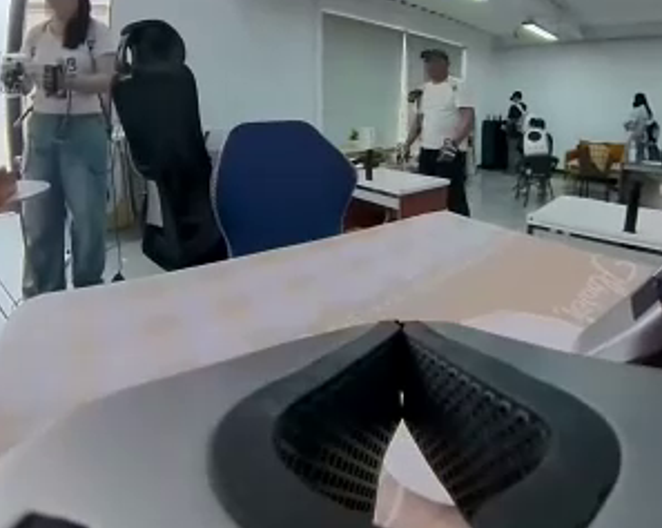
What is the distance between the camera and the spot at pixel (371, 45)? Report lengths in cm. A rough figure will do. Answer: Roughly 390 cm.
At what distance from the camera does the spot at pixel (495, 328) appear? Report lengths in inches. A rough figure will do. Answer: Close to 11 in.
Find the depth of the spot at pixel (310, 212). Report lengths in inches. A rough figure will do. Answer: Looks like 40 in.
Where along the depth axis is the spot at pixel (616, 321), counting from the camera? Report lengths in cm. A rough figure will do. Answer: I'd say 14 cm.
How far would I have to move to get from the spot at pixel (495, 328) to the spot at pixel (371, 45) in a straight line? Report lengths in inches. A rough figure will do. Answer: Approximately 186 in.
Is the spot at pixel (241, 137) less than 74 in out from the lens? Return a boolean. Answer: true
